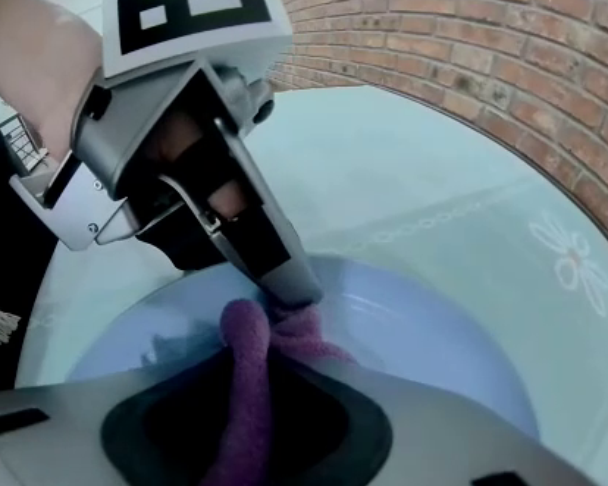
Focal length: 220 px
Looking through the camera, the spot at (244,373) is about 72 mm away.
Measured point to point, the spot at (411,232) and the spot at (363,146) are 181 mm apart.
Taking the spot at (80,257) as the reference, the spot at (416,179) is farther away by 119 mm.
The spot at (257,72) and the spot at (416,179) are 236 mm apart.
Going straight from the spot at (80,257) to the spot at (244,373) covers 216 mm.
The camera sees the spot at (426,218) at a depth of 222 mm.
